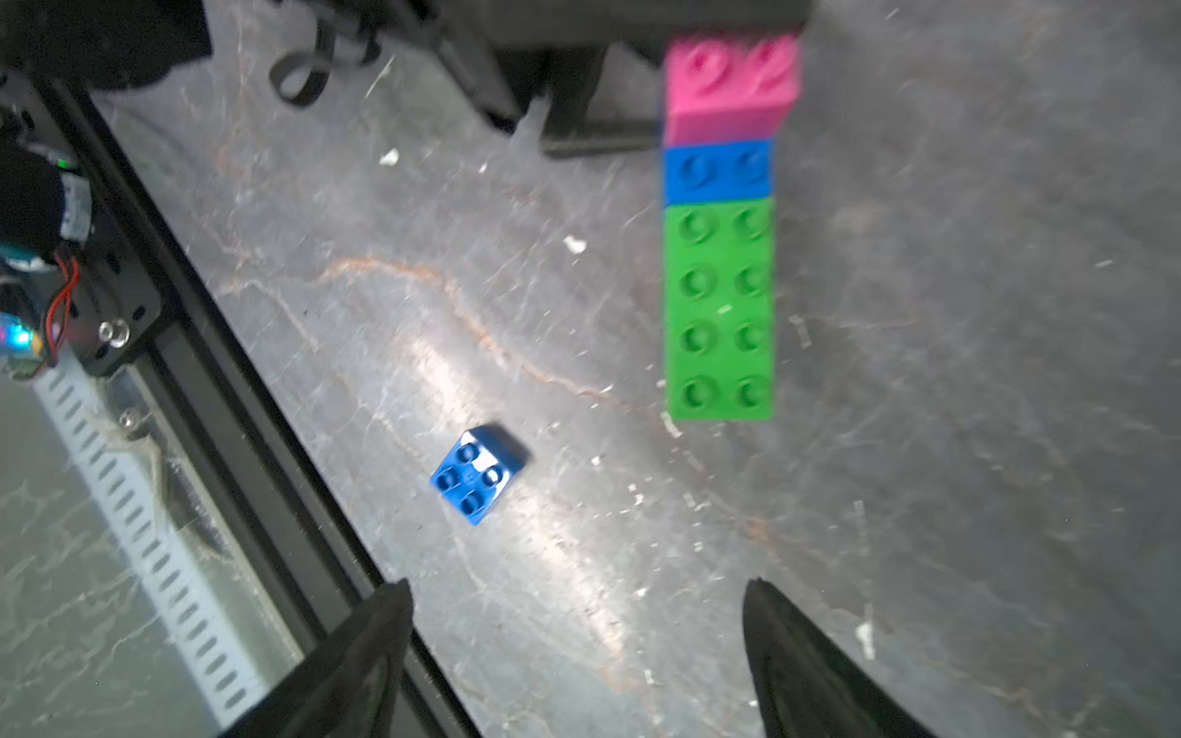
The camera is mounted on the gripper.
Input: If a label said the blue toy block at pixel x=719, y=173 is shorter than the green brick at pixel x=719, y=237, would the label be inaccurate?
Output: no
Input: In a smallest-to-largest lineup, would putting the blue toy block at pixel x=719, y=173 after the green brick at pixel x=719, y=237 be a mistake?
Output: yes
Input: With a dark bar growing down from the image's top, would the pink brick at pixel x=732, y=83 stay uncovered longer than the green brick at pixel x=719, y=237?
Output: no
